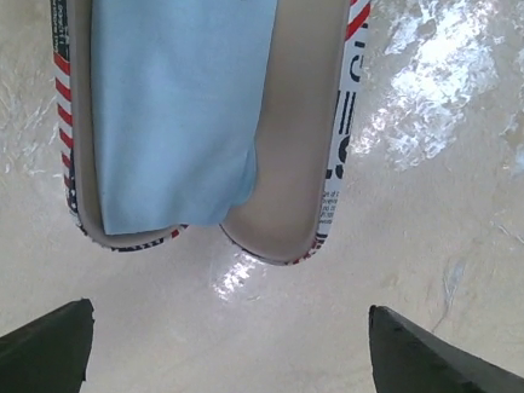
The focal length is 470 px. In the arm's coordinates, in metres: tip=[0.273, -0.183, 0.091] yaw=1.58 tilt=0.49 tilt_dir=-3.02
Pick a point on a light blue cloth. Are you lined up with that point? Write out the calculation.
Light blue cloth: pixel (183, 9)
Where the gripper would land: (241, 243)
Error right in the picture ≈ -0.020 m
Error up in the picture ≈ 0.091 m
Picture right, in the arm's axes = (cos(yaw), sin(yaw)) = (cos(1.58), sin(1.58)) = (-0.009, 1.000)
Picture up, in the arm's axes = (-sin(yaw), cos(yaw)) = (-1.000, -0.009)
Move = error right × picture right + error up × picture up = -0.020 × (-0.009, 1.000) + 0.091 × (-1.000, -0.009) = (-0.091, -0.021) m
New position = tip + move = (0.273, -0.183) + (-0.091, -0.021) = (0.182, -0.204) m
Length of the move = √((-0.091)² + (-0.021)²) = 0.093 m
Lined up (within 0.02 m)? 0.093 ≥ 0.02, so no
